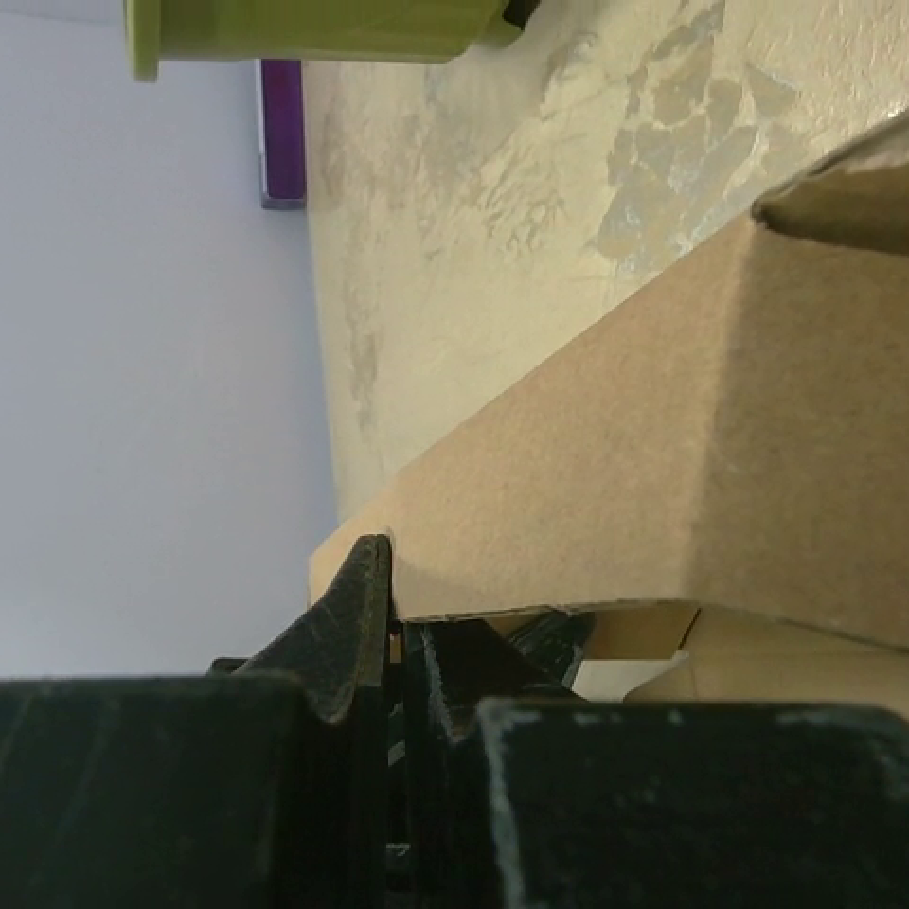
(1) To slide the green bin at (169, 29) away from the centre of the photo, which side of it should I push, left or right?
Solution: right
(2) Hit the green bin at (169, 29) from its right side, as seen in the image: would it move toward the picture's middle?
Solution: no
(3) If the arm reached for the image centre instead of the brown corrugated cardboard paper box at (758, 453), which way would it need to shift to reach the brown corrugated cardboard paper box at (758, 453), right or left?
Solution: right
